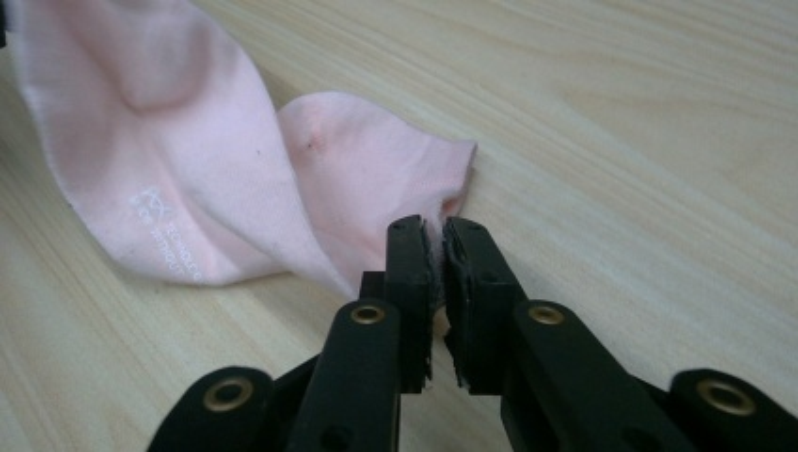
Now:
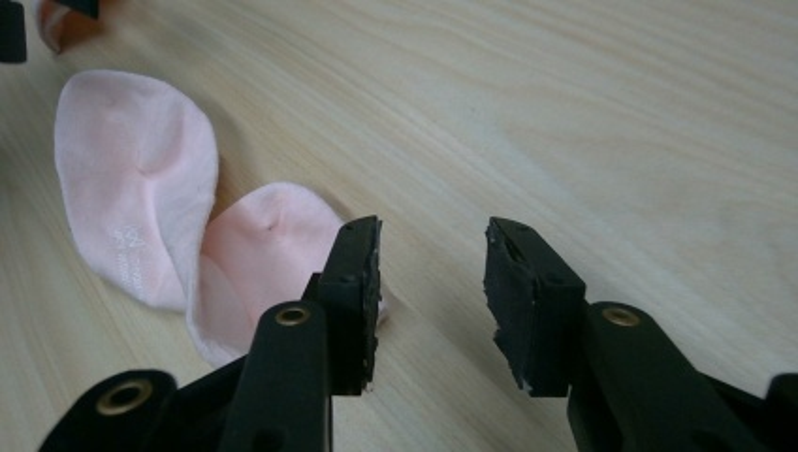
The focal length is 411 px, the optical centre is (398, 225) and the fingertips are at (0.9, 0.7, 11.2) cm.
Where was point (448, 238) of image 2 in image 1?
[519, 204]
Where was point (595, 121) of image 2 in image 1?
[655, 84]
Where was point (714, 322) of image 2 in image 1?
out of view
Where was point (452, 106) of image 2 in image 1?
[501, 72]
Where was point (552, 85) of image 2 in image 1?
[604, 51]
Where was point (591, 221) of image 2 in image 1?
[670, 180]
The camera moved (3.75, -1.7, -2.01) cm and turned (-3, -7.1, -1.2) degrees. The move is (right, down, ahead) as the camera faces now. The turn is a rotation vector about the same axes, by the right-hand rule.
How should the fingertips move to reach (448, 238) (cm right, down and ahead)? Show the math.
Same point in image 1: (519, 204)
Lens distortion: small
With the camera's turn undone = (519, 204) rotated by (3, 7.1, 1.2) degrees = (578, 184)
Parallax in x = 578 − 448 = 130 px
Pixels from centre = 578 − 398 = 180 px
Depth = (focal length × move right − pixels from centre × move ahead) / parallax = (411 × 3.75 − 180 × (-2.01)) / 130 = (1541.25 − (-361.8)) / 130 = 1903.05 / 130 = 14.6 cm
Right of the camera = (x − centre x) × depth / focal length = (448 − 398) × 14.6 / 411 = 1.8 cm
Down from the camera = (y − centre y) × depth / focal length = (238 − 225) × 14.6 / 411 = 0.5 cm
Offset = (right, down, depth) − fingertips = (1.8, 0.5, 14.6) − (0.9, 0.7, 11.2) = (0.9, -0.2, 3.4) cm
Between the fingers? no
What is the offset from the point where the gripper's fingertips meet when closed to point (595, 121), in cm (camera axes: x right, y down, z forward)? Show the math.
Same point in image 1: (655, 84)
Lens distortion: small
With the camera's turn undone = (655, 84) rotated by (3, 7.1, 1.2) degrees = (742, 51)
Parallax in x = 742 − 595 = 147 px
Pixels from centre = 742 − 398 = 344 px
Depth = (focal length × move right − pixels from centre × move ahead) / parallax = (411 × 3.75 − 344 × (-2.01)) / 147 = (1541.25 − (-691.44)) / 147 = 2232.69 / 147 = 15.2 cm
Right of the camera = (x − centre x) × depth / focal length = (595 − 398) × 15.2 / 411 = 7.3 cm
Down from the camera = (y − centre y) × depth / focal length = (121 − 225) × 15.2 / 411 = -3.8 cm
Offset = (right, down, depth) − fingertips = (7.3, -3.8, 15.2) − (0.9, 0.7, 11.2) = (6.4, -4.5, 4.0) cm
Between the fingers? no
